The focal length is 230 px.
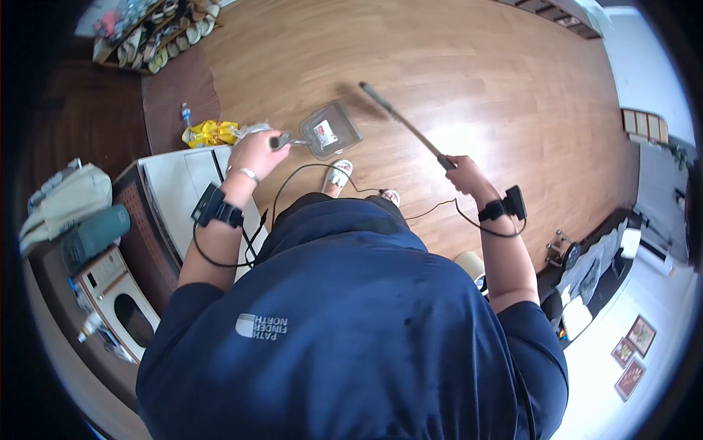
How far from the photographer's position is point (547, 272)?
1.856 metres

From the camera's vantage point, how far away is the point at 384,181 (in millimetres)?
1375

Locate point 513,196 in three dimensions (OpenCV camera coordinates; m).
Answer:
(0.307, -0.040, 0.379)

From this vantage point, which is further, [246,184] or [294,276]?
[246,184]

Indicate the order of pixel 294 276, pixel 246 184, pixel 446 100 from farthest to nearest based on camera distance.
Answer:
pixel 446 100 > pixel 246 184 > pixel 294 276

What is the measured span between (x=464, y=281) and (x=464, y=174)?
28.6cm

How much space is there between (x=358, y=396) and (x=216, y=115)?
152.9 centimetres

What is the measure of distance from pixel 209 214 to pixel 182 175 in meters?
0.560

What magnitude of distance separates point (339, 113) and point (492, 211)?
1063mm

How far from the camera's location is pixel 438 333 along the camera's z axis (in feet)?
0.581

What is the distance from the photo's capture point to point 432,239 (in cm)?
161.4

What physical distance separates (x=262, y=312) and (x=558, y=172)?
8.367ft

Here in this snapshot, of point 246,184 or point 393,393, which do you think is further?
point 246,184

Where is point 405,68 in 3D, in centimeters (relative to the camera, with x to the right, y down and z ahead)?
(27.6, -92.0, 116.6)

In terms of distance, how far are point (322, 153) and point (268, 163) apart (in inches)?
34.19

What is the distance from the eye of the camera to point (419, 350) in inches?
6.53

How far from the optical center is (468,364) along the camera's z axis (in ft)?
0.505

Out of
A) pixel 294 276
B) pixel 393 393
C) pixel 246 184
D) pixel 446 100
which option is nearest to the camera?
pixel 393 393

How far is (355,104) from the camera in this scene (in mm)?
1197

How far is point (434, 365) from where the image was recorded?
0.156 m

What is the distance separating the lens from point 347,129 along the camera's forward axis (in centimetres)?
121.9

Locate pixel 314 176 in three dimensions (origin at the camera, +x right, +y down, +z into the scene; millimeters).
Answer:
(-279, -239, 1305)
